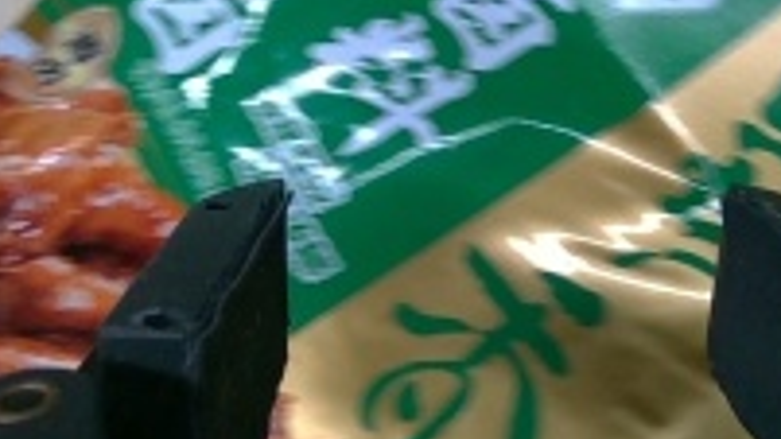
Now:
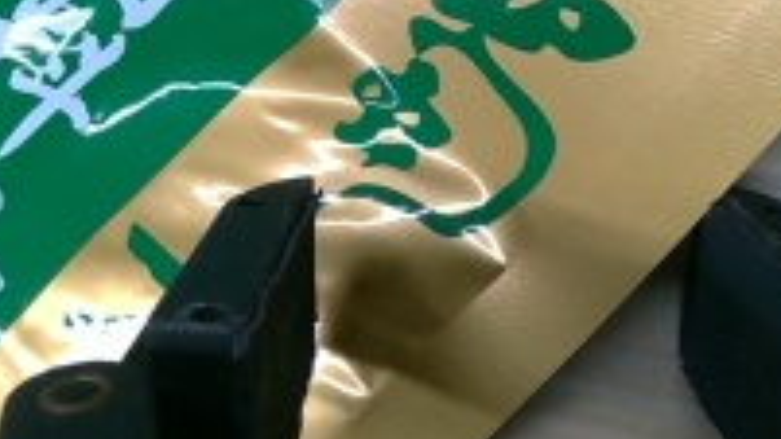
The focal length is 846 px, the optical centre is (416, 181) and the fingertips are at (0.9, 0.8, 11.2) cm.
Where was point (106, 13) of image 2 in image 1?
[453, 51]
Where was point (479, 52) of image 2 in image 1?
out of view
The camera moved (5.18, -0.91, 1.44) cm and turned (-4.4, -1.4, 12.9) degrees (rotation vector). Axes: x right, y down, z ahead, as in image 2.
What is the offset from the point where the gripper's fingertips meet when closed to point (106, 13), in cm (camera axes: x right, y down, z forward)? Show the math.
In image 1: (453, 51)
Lens distortion: small
Without the rotation = (453, 51) rotated by (4.4, 1.4, -12.9) degrees = (436, -23)
Disparity in x = 436 - 106 = 330 px
Pixels from centre = 436 - 416 = 20 px
Depth = (focal length × move right - pixels from centre × move ahead) / disparity = (846 × 5.18 - 20 × 1.44) / 330 = (4382.28 - 28.8) / 330 = 4353.48 / 330 = 13.2 cm
Right of the camera = (x - centre x) × depth / focal length = (106 - 416) × 13.2 / 846 = -4.8 cm
Down from the camera = (y - centre y) × depth / focal length = (13 - 181) × 13.2 / 846 = -2.6 cm
Offset = (right, down, depth) - fingertips = (-4.8, -2.6, 13.2) - (0.9, 0.8, 11.2) = (-5.7, -3.4, 2.0) cm
If I closed now, would that point be between the fingertips? no
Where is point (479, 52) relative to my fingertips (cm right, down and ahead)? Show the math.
In image 1: out of view, so can't triangulate
Depth ≈ 11.6 cm
Right of the camera = (x - centre x) × depth / focal length = (479 - 416) × 11.6 / 846 = 0.9 cm
Down from the camera = (y - centre y) × depth / focal length = (52 - 181) × 11.6 / 846 = -1.8 cm
Offset = (right, down, depth) - fingertips = (0.9, -1.8, 11.6) - (0.9, 0.8, 11.2) = (0.0, -2.6, 0.4) cm
If I closed now, would that point be between the fingertips? no
